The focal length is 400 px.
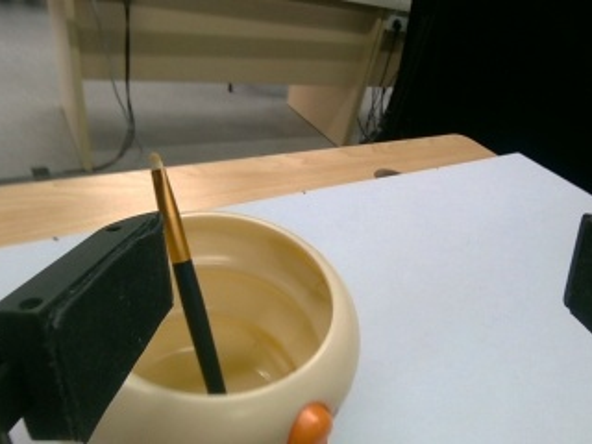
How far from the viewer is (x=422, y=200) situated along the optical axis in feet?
1.364

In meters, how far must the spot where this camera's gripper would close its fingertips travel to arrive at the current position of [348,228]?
0.244

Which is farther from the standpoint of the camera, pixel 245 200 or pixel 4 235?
pixel 245 200

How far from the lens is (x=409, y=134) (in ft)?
4.963

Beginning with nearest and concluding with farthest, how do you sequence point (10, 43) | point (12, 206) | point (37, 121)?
point (12, 206)
point (37, 121)
point (10, 43)

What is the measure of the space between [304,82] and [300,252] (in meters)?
1.725

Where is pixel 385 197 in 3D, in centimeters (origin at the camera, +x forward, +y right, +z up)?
(40.6, 9.2, 2.6)

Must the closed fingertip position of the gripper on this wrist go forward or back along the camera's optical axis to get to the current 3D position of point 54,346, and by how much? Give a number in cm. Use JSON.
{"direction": "back", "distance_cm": 5.2}

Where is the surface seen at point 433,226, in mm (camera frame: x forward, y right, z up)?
(379, 134, -4)

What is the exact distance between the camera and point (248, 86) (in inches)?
101.25

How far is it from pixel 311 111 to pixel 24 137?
1346mm

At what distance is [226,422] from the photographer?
10.7 centimetres

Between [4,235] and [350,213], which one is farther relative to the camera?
[350,213]

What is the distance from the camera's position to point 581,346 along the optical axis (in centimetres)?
28.7

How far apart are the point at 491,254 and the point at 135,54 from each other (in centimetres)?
137.6

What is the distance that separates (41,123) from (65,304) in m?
2.065

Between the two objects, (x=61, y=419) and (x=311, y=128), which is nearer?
(x=61, y=419)

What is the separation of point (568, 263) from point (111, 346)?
0.426 meters

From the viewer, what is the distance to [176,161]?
1.721 m

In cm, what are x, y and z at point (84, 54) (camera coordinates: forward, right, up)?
(131.2, -66.5, 52.9)

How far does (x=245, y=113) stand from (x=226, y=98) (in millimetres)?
192

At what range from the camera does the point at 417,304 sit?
29.2 centimetres

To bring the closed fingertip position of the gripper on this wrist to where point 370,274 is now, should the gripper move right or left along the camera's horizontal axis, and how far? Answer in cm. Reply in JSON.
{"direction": "right", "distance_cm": 4.0}

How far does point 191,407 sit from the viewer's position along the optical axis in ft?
0.349

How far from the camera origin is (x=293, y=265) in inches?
6.66

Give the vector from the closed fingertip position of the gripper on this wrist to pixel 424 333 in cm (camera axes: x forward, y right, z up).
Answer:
(16.1, 7.1, -7.5)

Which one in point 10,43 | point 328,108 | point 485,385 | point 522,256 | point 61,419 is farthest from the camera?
point 10,43
